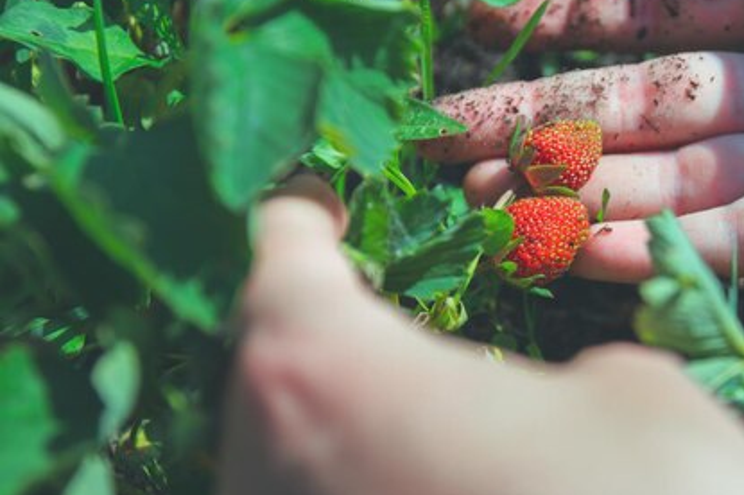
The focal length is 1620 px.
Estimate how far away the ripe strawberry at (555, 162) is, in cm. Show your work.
Edge pixels: (508, 155), (602, 155)
Physical size ~ 2.0 cm
Size in pixels = 602 - 508 = 94 px
Depth = focal length * physical size / size in pixels = 1620 * 2.0 / 94 = 34.5 cm
